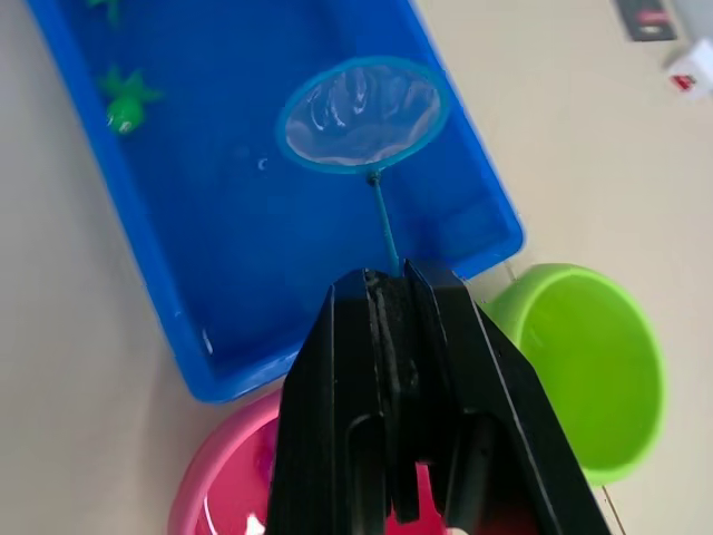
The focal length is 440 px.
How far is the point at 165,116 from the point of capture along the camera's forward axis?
0.799 ft

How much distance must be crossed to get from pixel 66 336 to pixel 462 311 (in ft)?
0.718

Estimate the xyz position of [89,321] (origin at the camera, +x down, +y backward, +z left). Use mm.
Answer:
(29, -218, 135)

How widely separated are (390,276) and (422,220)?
0.199 m

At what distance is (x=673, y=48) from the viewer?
1.521 feet

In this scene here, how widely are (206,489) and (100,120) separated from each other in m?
0.161

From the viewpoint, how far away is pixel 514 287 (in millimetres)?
245

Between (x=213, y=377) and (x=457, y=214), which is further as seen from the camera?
(x=457, y=214)

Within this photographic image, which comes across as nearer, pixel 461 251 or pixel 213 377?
pixel 213 377

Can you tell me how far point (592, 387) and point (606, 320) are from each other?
0.041 metres

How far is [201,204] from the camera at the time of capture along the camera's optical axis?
24.3cm

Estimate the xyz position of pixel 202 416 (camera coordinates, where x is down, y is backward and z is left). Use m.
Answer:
(0.078, -0.223, 0.079)

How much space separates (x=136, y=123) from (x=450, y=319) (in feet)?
0.767

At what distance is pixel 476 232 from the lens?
24.9 cm

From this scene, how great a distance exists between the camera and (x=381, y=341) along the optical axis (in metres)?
0.067

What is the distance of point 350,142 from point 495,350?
0.476 feet

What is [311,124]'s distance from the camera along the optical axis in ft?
0.628

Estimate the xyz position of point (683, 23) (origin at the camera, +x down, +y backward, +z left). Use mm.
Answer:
(-266, -478, -362)

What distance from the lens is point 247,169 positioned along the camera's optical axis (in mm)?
253

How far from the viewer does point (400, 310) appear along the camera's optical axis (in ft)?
0.242
